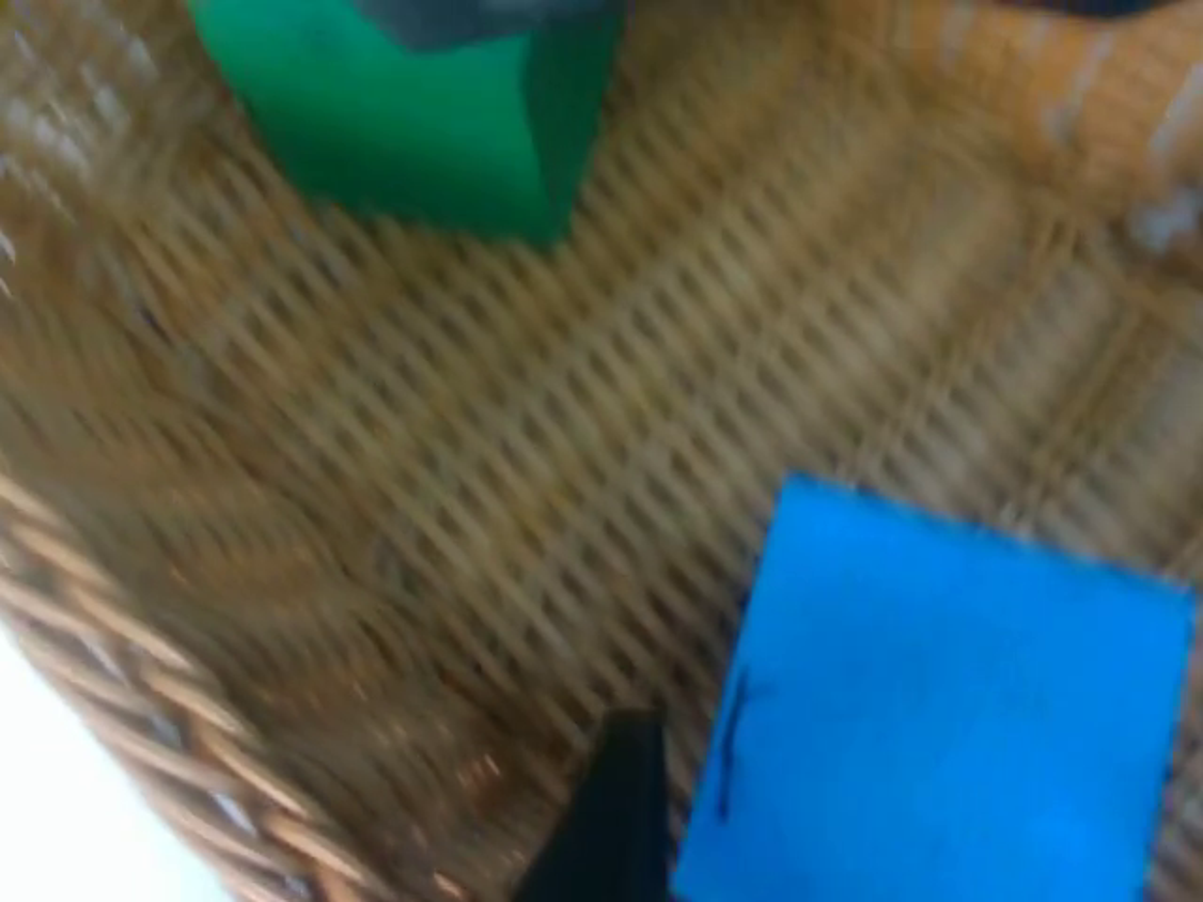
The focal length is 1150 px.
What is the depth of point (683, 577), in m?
0.191
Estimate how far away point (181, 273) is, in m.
0.214
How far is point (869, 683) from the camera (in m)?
0.133
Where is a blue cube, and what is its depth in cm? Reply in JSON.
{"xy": [940, 705], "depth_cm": 13.2}
